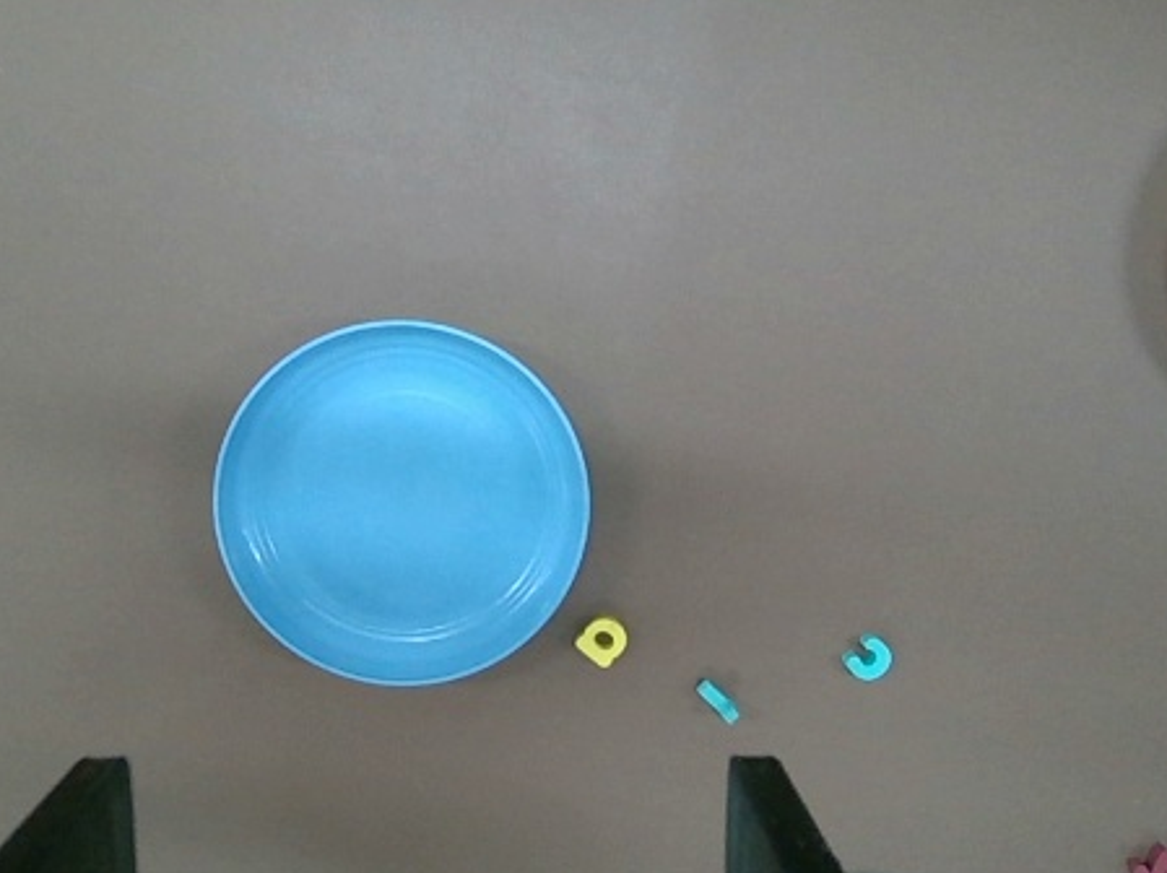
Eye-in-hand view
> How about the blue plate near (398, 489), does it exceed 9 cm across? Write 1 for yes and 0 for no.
1
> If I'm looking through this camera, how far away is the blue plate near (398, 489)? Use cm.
54.9
